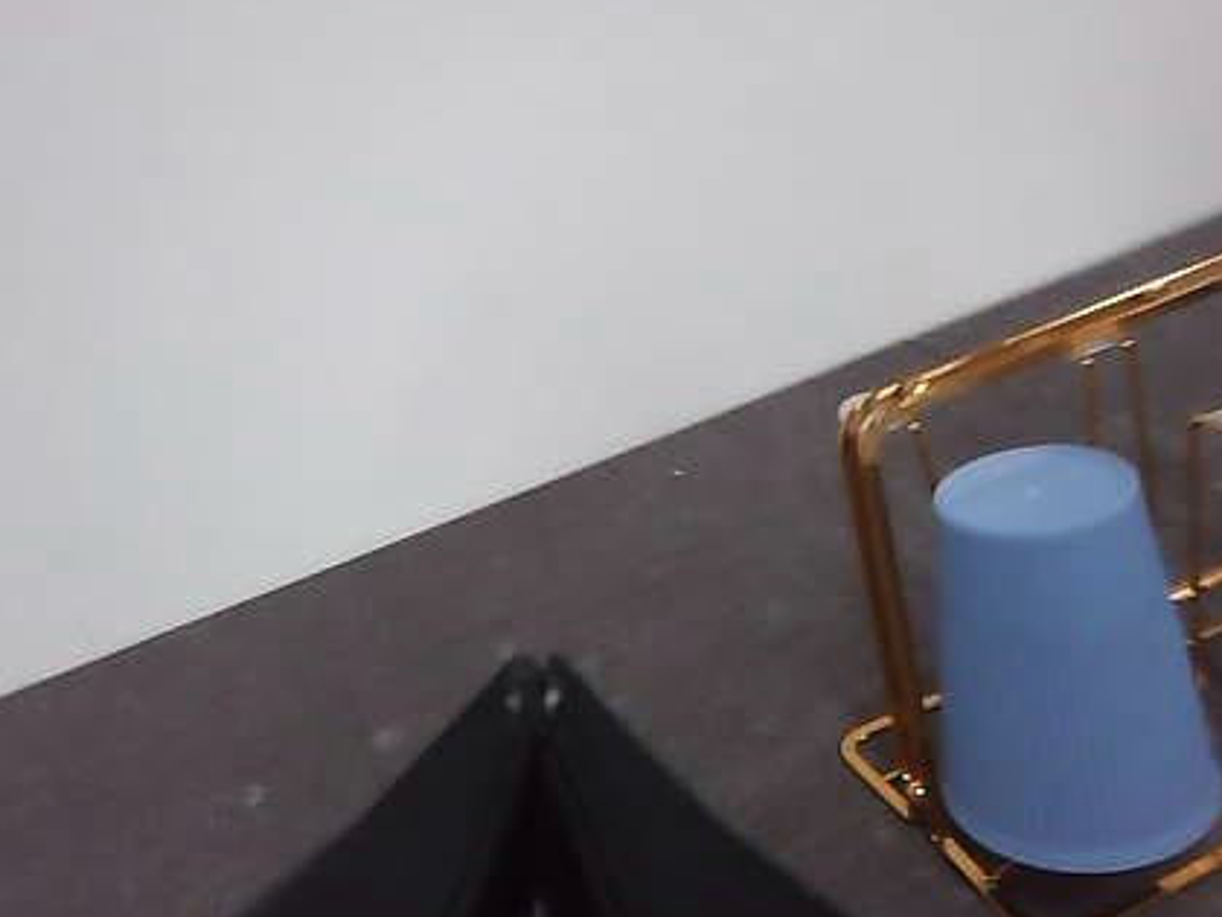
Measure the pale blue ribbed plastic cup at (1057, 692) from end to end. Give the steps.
Physical size ≈ 12.5 cm
Opposite edges: (992, 454), (1107, 872)
Size in the image = √((1107 - 992)² + (872 - 454)²) = 434 px
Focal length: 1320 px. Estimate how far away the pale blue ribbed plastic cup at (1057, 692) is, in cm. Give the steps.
Depth = focal length × physical size / size in the image = 1320 × 12.5 / 434 = 38.0 cm
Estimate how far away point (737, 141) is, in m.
0.796
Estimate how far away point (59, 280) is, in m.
0.697
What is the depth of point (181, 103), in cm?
68.9
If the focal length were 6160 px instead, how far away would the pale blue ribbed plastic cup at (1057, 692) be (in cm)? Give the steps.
Depth = focal length × physical size / size in the image = 6160 × 12.5 / 434 = 177.4 cm
